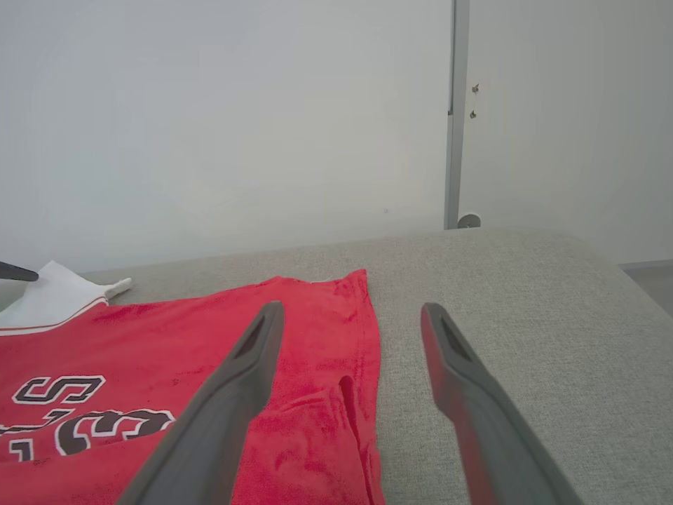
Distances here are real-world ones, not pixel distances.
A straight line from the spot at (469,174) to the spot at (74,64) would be 618 mm long.
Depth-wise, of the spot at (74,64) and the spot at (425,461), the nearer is the spot at (425,461).
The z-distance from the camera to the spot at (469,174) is 580 mm.
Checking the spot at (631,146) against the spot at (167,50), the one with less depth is the spot at (167,50).
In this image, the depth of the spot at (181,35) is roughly 462 mm.
